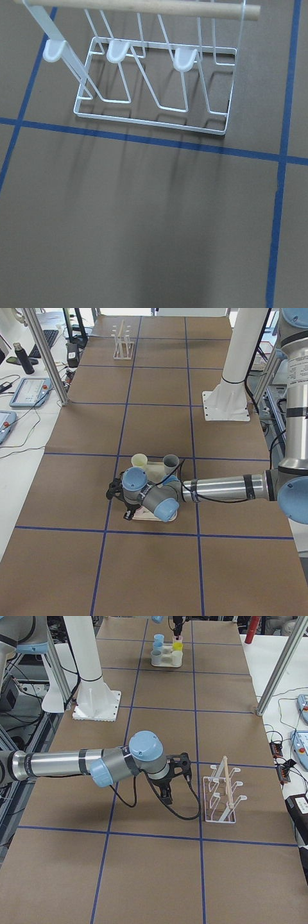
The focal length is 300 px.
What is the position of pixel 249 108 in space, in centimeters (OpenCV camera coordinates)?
(13.6, -6.5, 42.0)

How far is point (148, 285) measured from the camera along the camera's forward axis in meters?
0.39

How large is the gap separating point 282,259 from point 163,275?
5.98 inches

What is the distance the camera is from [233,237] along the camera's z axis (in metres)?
0.38

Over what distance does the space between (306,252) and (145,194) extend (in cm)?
21.9

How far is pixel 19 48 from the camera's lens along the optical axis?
20.22 inches

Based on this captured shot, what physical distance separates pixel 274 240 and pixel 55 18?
1.613 ft

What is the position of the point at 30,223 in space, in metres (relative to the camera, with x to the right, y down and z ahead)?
(-0.177, 0.100, 0.435)

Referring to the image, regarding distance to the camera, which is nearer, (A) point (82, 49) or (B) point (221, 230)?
(B) point (221, 230)

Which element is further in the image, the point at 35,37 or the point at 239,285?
the point at 35,37

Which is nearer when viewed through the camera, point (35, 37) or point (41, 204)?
point (41, 204)

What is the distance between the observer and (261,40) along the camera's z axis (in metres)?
0.44

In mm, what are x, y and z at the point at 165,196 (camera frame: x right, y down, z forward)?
(16, 59, 411)

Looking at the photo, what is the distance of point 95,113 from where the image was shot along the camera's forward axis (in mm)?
457

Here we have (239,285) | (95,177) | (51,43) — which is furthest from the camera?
(95,177)

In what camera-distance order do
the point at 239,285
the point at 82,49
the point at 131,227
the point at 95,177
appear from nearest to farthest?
1. the point at 239,285
2. the point at 131,227
3. the point at 95,177
4. the point at 82,49

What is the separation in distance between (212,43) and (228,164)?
0.626 ft

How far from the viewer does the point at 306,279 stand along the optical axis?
0.36 m

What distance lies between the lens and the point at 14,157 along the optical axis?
1.525 feet

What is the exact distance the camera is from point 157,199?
412 mm

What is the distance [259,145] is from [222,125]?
0.187 ft

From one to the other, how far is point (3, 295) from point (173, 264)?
9.42 inches

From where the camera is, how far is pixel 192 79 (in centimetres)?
44.6
